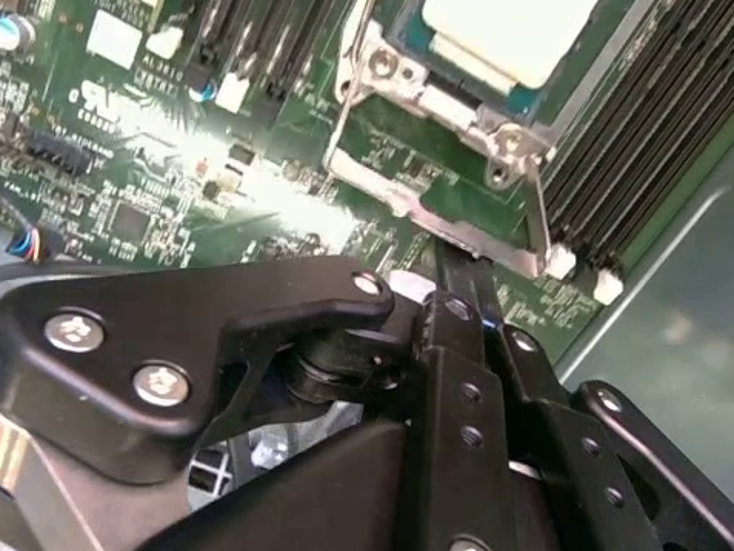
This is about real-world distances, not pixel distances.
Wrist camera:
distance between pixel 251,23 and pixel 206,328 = 5 inches
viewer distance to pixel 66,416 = 3 inches
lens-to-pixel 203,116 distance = 8 inches
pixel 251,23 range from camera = 7 inches
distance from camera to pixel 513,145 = 8 inches
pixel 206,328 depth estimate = 3 inches
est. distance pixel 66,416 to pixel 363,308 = 2 inches
